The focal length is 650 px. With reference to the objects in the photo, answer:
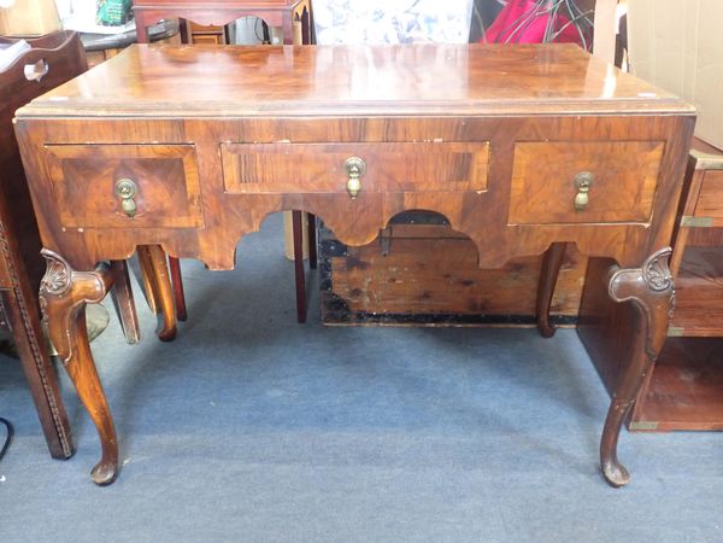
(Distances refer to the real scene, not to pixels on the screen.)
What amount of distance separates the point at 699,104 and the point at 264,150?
827 millimetres

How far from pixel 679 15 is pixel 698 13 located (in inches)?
2.3

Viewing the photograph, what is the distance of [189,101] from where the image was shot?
0.95 m

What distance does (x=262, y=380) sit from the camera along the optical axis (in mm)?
1544

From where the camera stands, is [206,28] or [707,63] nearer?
[707,63]

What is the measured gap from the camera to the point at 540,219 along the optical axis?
101 cm

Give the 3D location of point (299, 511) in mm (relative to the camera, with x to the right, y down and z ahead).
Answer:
(-115, 442, 1194)

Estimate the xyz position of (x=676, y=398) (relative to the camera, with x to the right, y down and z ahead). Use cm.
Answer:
(69, 28, 142)

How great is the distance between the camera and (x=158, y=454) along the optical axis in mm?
1323

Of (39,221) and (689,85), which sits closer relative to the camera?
(39,221)

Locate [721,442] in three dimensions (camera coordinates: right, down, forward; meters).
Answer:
(0.75, 0.36, 1.35)

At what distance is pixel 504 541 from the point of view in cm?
113

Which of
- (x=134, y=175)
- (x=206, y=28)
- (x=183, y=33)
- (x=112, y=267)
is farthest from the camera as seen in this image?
(x=206, y=28)

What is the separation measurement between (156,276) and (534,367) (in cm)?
98

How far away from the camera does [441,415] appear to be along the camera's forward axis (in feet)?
4.68

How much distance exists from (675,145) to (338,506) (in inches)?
33.1

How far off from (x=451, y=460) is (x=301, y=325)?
2.04ft

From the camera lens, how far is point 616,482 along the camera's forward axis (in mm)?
1234

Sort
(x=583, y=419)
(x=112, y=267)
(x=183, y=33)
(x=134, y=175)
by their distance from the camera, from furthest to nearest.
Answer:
(x=183, y=33) → (x=583, y=419) → (x=112, y=267) → (x=134, y=175)

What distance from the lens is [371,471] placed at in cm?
128

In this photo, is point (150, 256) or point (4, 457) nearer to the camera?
point (4, 457)

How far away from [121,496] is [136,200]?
593 millimetres

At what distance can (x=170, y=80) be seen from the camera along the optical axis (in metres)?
1.09
